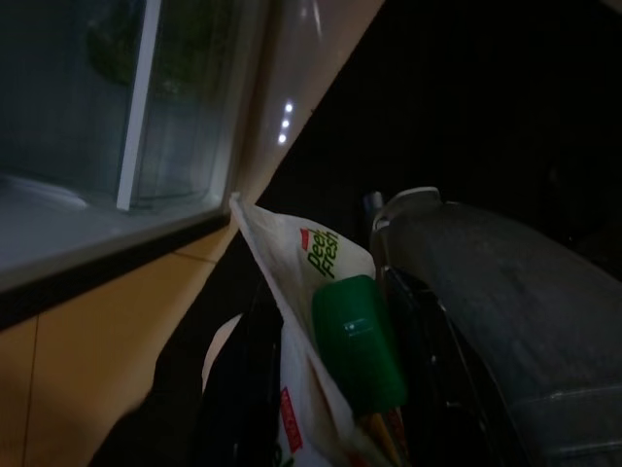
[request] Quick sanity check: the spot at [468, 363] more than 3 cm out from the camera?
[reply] Yes
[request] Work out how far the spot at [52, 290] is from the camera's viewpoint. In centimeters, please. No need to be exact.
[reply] 28 cm
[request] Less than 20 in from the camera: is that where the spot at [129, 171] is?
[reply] Yes
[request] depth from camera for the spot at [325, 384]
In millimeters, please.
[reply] 69 mm
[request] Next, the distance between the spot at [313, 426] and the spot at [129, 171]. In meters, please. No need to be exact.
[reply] 0.40 m
